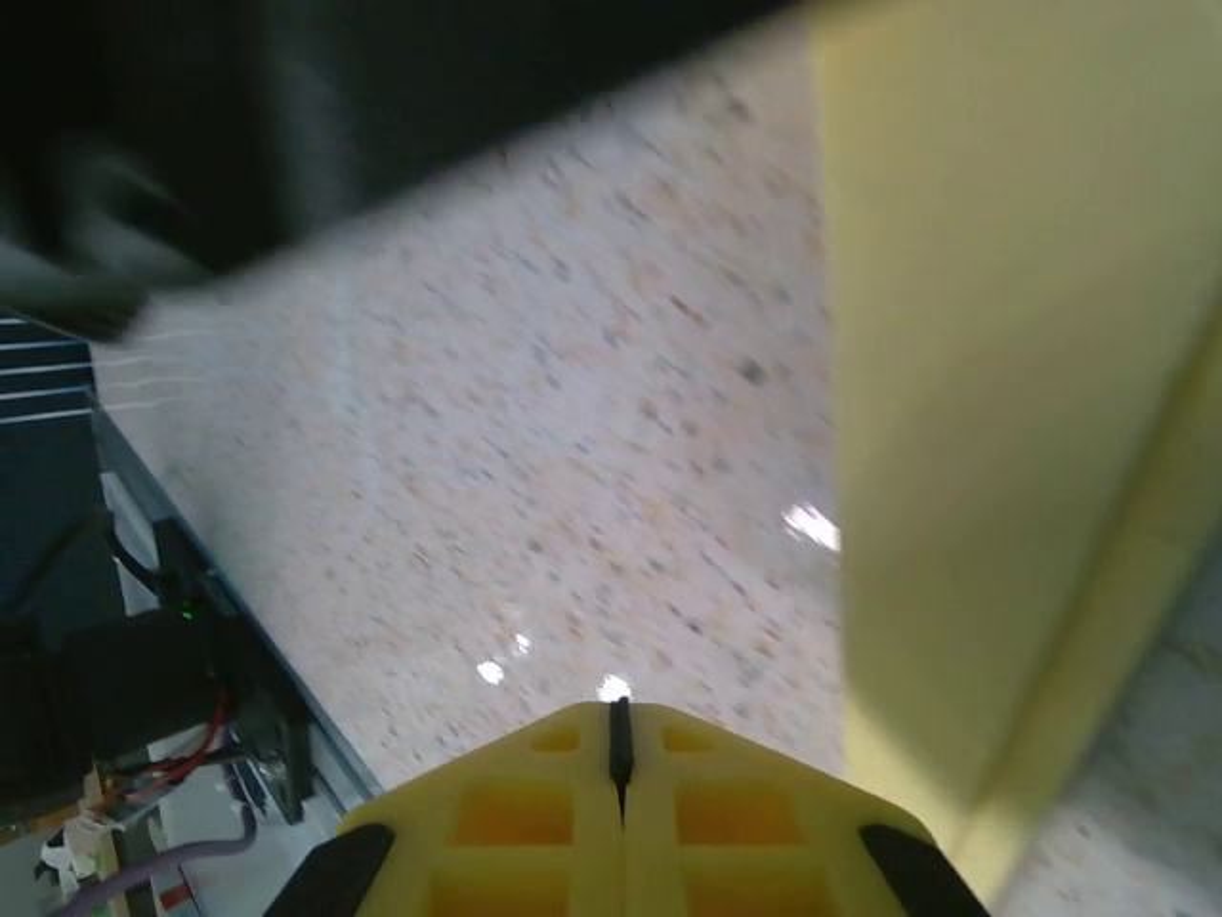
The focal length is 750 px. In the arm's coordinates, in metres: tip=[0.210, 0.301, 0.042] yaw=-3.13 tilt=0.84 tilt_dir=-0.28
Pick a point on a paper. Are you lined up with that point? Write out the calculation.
Paper: at (993, 383)
Where the gripper would land, going straight down: (789, 648)
Gap right in the picture ≈ 0.027 m
Gap up in the picture ≈ 0.044 m
Picture right, in the arm's axes = (cos(yaw), sin(yaw)) = (cos(-3.13), sin(-3.13)) = (-1.000, -0.012)
Picture up, in the arm's axes = (-sin(yaw), cos(yaw)) = (0.012, -1.000)
Move = gap right × picture right + gap up × picture up = 0.027 × (-1.000, -0.012) + 0.044 × (0.012, -1.000) = (-0.026, -0.044) m
New position = tip + move = (0.210, 0.301) + (-0.026, -0.044) = (0.184, 0.257) m
Length of the move = √((-0.026)² + (-0.044)²) = 0.051 m
Lined up (within 0.02 m)? 0.051 ≥ 0.02, so no
